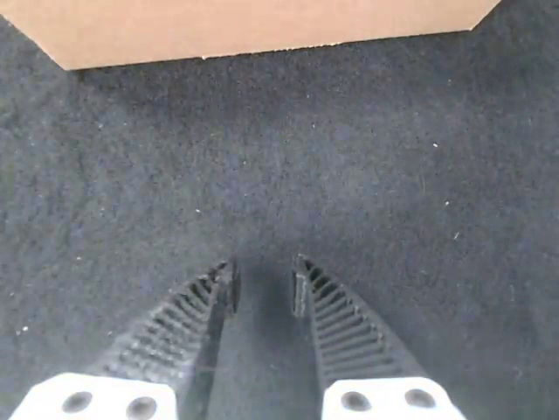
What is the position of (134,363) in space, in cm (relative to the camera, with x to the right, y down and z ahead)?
(-3.1, 3.5, 8.7)

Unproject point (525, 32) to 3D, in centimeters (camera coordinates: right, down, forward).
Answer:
(11.6, -8.0, 18.3)

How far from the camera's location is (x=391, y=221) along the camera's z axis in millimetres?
169

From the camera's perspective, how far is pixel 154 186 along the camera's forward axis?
164 mm

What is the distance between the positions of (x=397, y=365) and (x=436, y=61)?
0.14 m

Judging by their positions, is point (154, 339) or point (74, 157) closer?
point (154, 339)

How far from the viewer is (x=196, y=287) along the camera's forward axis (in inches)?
4.57

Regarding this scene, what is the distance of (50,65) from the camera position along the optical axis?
167 millimetres

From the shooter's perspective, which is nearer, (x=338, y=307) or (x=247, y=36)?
(x=338, y=307)

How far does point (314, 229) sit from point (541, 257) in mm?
99

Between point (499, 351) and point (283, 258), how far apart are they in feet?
0.32

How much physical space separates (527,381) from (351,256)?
0.09 metres

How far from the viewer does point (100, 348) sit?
15.5 cm

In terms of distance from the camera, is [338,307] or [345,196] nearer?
[338,307]

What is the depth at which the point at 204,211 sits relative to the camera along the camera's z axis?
164 millimetres

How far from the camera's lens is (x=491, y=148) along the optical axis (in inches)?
6.91

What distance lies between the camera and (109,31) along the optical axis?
0.460 ft

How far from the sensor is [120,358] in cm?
8.8

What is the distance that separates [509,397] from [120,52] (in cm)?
21.0

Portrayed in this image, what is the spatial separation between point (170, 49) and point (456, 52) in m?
0.12

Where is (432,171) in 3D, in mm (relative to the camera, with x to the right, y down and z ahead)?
(69, -14, 173)
